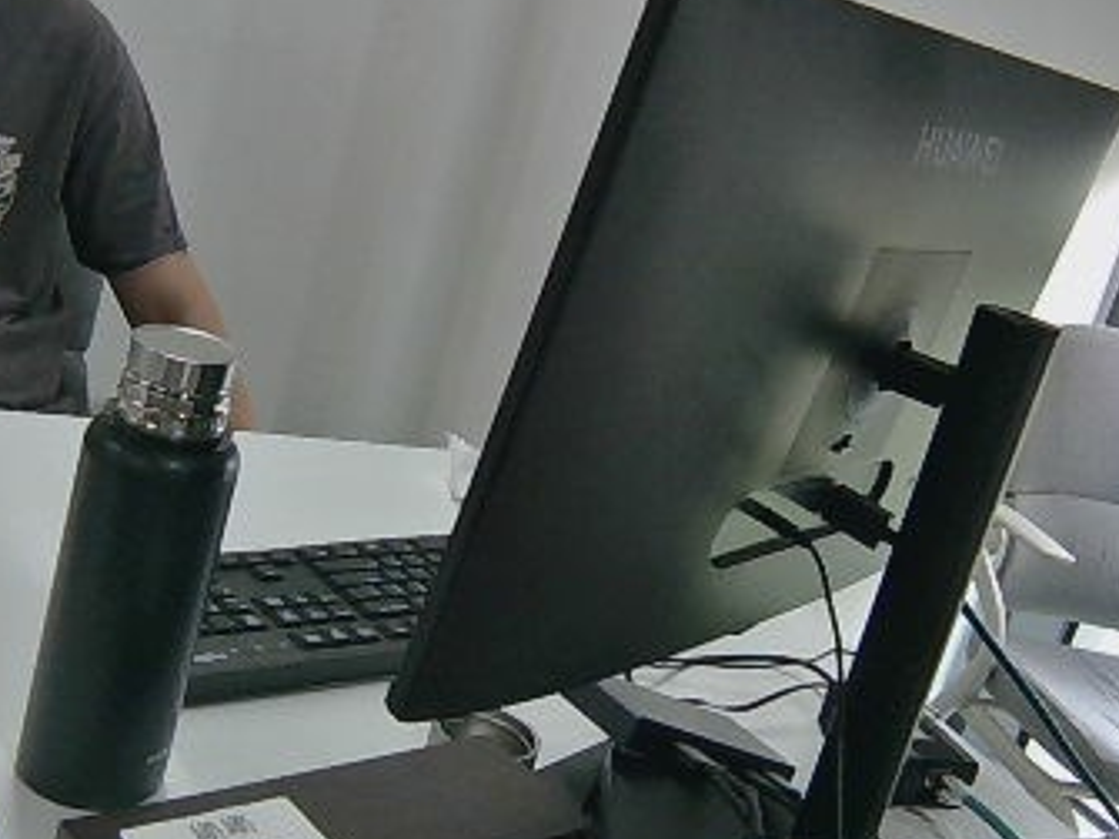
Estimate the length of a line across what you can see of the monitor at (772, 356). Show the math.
Real span ≈ 31.2 cm
Edges: (660, 657), (899, 19)
Apparent span = √((899 − 660)² + (657 − 19)²) = 681 px
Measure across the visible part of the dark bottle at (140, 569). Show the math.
Real span ≈ 6.5 cm
Edges: (62, 551), (205, 584)
Apparent span = √((205 − 62)² + (584 − 551)²) = 147 px
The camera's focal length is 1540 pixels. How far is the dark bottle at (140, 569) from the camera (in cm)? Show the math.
Depth = focal length × real span ÷ apparent span = 1540 × 6.5 ÷ 147 = 68.1 cm
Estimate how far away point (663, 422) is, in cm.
63.8
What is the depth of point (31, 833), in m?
0.701
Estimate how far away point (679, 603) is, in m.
0.736
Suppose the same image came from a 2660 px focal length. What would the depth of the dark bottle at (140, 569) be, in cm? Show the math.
Depth = focal length × real span ÷ apparent span = 2660 × 6.5 ÷ 147 = 117.6 cm
